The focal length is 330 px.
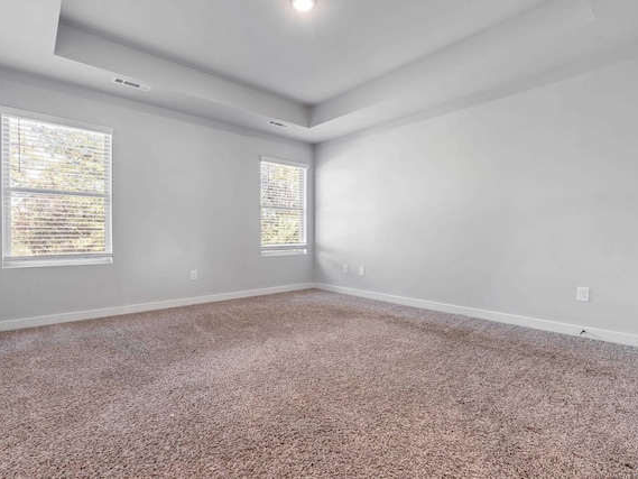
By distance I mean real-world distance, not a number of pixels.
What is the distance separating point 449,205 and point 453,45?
162 cm

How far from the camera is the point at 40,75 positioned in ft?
10.00

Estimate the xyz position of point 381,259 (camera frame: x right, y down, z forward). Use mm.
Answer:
(853, 277, 4478)

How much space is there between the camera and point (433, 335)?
2908 millimetres

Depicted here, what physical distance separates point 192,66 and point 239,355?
2953 mm

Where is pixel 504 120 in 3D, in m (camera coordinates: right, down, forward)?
(1.87, -1.20, 3.35)

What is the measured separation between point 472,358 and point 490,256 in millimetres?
1459

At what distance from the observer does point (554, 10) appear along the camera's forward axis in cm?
244

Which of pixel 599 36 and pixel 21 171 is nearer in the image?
pixel 599 36

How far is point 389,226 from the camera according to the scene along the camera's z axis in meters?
4.39

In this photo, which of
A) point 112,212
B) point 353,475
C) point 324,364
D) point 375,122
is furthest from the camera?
point 375,122

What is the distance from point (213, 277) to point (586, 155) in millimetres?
4186

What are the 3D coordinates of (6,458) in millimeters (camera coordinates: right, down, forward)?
(-1227, 858, 1253)

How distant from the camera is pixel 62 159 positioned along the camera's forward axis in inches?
127

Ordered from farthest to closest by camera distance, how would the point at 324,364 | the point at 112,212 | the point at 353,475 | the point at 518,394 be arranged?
the point at 112,212 > the point at 324,364 > the point at 518,394 > the point at 353,475

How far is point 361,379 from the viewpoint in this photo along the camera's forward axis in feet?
6.54

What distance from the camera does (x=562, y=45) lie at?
2625 millimetres

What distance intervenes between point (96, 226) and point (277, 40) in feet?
8.66

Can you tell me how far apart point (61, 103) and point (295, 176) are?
303 centimetres

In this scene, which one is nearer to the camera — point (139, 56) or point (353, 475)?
point (353, 475)

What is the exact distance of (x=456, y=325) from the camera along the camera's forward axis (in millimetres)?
3235

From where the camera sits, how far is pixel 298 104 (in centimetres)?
439

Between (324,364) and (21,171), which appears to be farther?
(21,171)
